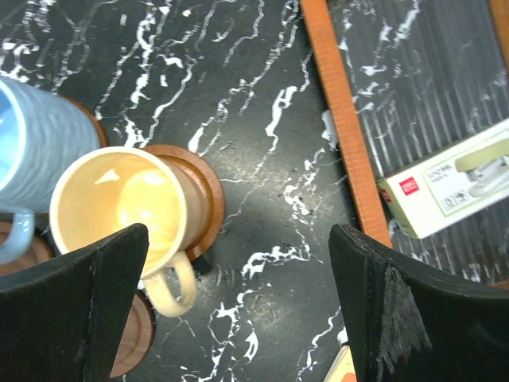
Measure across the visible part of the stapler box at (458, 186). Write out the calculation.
Physical span: about 5.6 cm
Edges: (441, 149), (472, 213)
Apparent span = sqrt((472 - 441)^2 + (213 - 149)^2) = 71 px
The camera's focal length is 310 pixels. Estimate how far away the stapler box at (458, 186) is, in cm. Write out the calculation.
Depth = focal length * physical span / apparent span = 310 * 5.6 / 71 = 24.5 cm
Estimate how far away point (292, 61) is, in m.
0.29
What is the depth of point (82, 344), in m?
0.09
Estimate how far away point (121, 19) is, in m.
0.29
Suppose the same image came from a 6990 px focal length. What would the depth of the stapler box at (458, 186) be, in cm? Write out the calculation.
Depth = focal length * physical span / apparent span = 6990 * 5.6 / 71 = 551.3 cm
